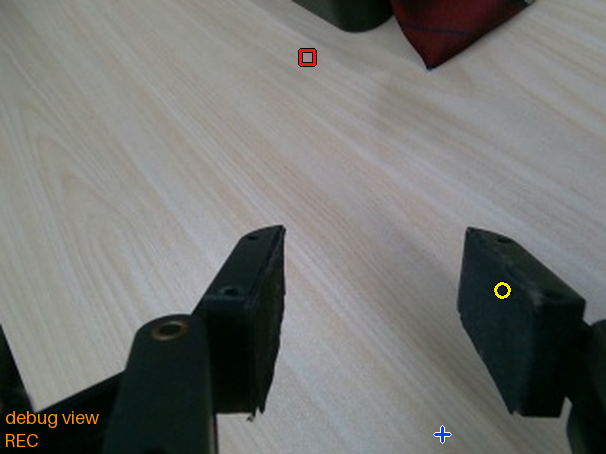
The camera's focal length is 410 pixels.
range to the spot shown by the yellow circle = 7.7 cm
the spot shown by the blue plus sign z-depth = 13.3 cm
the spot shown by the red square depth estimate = 20.7 cm
